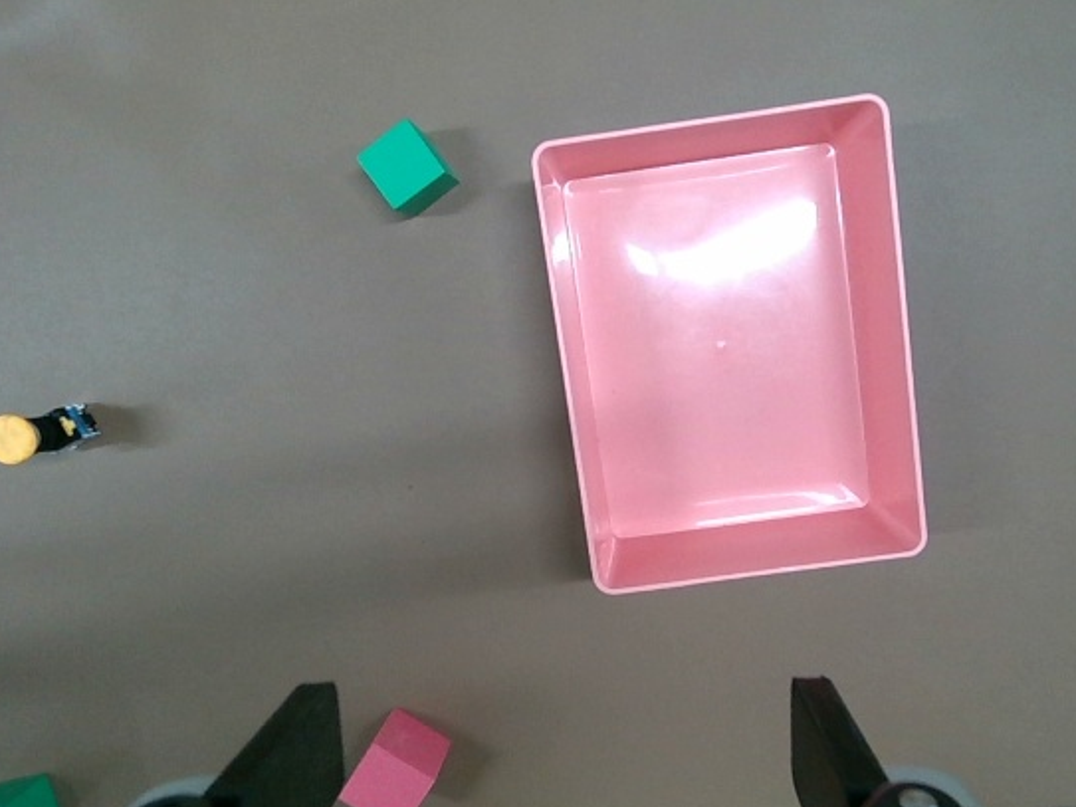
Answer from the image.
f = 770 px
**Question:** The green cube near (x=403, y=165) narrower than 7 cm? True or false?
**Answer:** True.

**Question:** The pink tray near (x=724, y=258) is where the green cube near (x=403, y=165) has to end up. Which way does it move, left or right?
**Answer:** right

